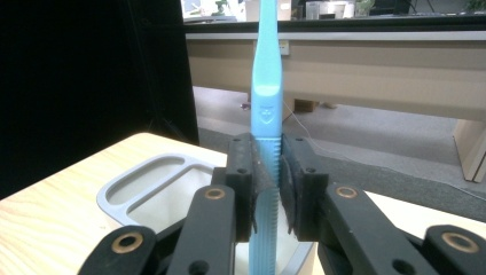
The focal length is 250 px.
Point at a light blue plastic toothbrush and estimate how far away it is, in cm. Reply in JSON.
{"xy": [267, 95], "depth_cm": 9.4}
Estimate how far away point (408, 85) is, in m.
1.184
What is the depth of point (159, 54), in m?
1.242
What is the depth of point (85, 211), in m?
0.325
